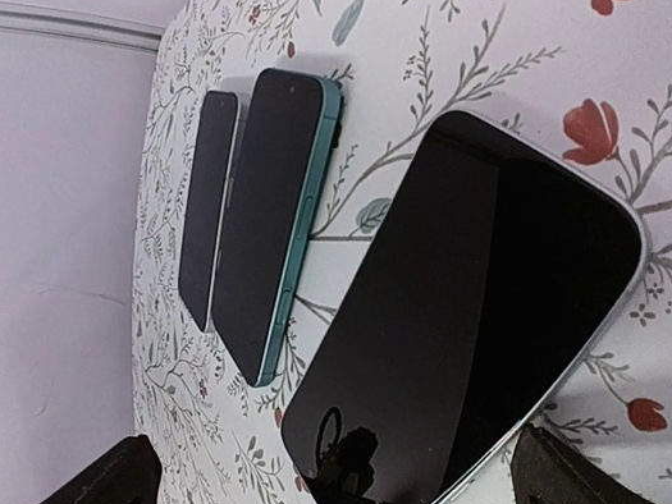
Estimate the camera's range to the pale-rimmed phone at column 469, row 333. 4.2 inches
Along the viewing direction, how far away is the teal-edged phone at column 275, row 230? 7.2 inches
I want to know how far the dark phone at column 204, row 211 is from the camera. 10.1 inches
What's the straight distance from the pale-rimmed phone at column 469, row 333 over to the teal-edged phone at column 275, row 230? 4.0 inches
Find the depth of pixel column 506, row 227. 3.9 inches
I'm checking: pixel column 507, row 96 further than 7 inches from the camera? No
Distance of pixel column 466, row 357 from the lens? 4.2 inches
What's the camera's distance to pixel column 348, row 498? 5.5 inches
